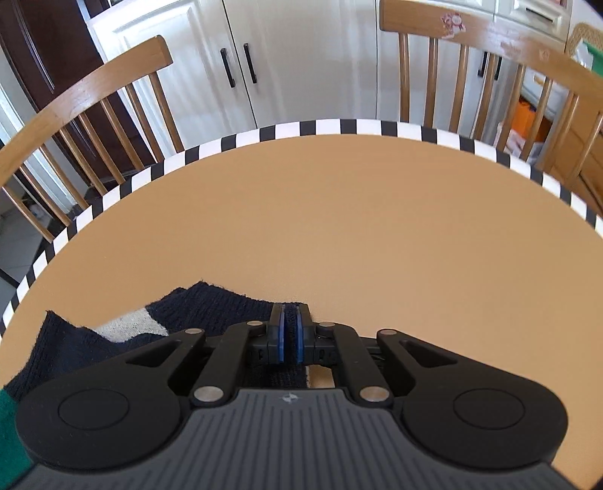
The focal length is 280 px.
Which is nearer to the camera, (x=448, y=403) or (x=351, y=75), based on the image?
(x=448, y=403)

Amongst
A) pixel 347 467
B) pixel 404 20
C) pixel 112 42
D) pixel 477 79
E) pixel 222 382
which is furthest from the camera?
pixel 477 79

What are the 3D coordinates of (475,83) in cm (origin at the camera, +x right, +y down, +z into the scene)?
(66.0, -59.2, 72.3)

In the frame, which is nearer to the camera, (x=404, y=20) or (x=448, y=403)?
(x=448, y=403)

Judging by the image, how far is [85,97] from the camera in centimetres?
36.8

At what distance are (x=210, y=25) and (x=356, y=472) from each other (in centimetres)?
95.3

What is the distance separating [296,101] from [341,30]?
0.986ft

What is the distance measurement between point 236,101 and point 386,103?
526 mm

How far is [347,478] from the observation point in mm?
35

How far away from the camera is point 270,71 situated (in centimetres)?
77.5

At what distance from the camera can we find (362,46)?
2.289ft

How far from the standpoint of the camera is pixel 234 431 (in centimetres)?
4.6

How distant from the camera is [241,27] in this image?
0.64 meters

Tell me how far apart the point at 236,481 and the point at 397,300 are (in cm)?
12.9

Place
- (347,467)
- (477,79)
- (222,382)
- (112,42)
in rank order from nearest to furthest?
1. (347,467)
2. (222,382)
3. (112,42)
4. (477,79)

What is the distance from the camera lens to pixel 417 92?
817mm

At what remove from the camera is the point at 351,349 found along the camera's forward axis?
0.08 m

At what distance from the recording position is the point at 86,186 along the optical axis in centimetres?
153.2

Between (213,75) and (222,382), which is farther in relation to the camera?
(213,75)

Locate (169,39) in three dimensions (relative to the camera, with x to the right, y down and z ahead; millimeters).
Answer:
(-379, -652, 637)

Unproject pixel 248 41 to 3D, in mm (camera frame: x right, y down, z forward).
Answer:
(-129, -629, 681)

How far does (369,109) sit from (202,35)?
622 mm

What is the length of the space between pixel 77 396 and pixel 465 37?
59.2 centimetres
